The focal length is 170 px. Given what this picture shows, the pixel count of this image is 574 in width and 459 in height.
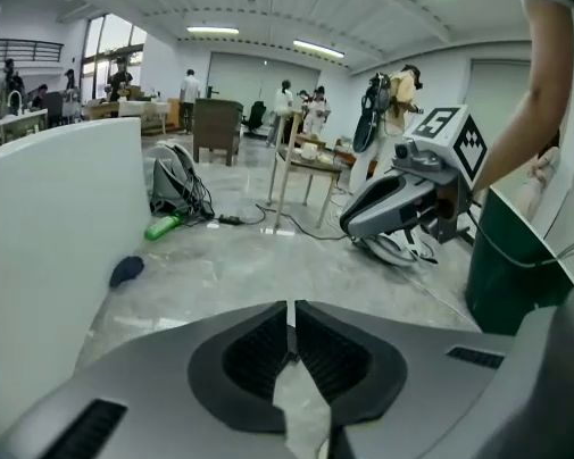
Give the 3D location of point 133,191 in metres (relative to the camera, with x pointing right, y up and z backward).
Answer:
(-0.705, 0.163, -0.628)

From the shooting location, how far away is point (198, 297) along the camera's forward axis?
0.587 m

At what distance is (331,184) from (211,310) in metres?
0.887

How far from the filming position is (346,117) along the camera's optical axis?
400.6cm

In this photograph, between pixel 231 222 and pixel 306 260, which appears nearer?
pixel 306 260

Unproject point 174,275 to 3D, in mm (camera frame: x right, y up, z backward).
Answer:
(-463, -195, -634)

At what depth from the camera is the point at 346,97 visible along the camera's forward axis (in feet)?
12.254

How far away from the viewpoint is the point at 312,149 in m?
0.970

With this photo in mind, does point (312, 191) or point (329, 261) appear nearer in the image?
point (329, 261)

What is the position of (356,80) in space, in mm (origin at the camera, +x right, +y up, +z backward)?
(1880, 4061, -3504)

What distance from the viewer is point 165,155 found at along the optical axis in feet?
2.476

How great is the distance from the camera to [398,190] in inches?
6.27

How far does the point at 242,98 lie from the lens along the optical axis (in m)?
3.722

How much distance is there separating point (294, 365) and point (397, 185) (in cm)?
55.6

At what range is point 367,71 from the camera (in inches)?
120.19

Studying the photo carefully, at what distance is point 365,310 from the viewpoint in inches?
25.61

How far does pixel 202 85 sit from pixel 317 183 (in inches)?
173.20

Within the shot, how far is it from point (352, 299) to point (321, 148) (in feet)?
8.041

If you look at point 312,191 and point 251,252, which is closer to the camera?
point 251,252

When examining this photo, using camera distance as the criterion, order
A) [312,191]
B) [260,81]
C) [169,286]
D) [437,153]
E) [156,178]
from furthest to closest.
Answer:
[260,81], [312,191], [156,178], [169,286], [437,153]

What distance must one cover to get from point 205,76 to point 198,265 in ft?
17.006

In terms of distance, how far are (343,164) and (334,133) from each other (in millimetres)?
1274

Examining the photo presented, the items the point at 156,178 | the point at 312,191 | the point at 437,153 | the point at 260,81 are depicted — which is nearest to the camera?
the point at 437,153
